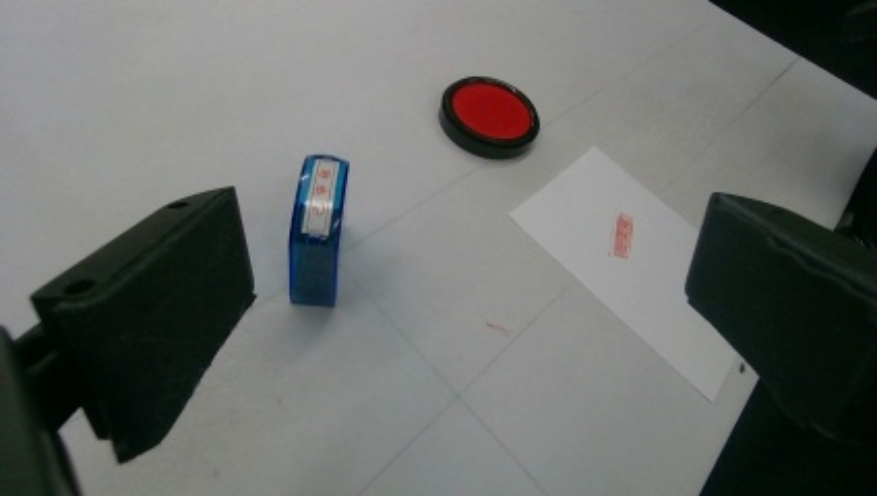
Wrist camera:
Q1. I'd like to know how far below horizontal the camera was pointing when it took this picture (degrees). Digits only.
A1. 55

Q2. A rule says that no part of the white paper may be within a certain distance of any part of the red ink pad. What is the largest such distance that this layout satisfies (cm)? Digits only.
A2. 2.5

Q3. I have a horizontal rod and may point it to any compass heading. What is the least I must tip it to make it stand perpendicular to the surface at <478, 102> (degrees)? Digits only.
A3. 89

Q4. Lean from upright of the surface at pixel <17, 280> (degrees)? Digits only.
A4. 90

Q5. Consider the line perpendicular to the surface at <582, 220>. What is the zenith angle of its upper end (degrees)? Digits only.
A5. 0

